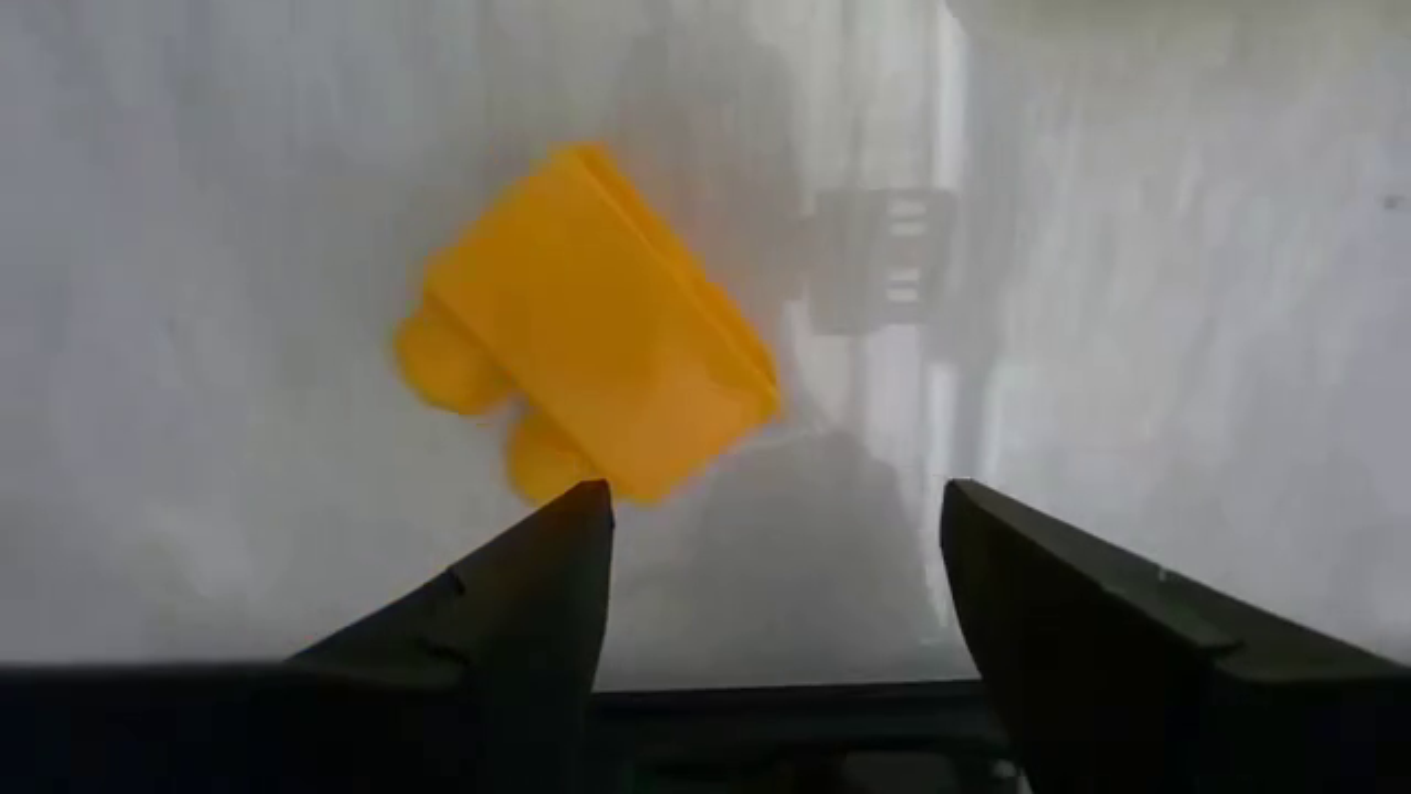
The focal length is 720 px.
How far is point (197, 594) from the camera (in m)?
0.20
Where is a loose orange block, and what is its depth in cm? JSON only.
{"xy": [591, 389], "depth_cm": 14.6}
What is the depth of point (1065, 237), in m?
0.16
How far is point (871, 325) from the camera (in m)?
0.17
